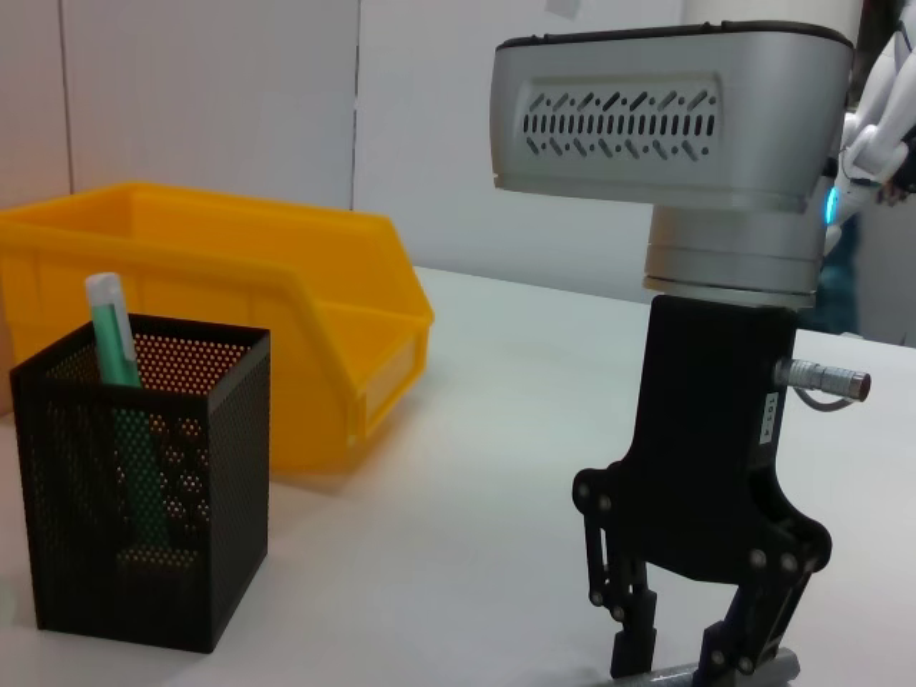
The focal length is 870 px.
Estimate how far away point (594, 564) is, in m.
0.313
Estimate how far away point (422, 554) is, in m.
0.415
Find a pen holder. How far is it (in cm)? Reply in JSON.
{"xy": [143, 488], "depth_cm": 31.8}
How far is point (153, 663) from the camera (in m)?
0.333
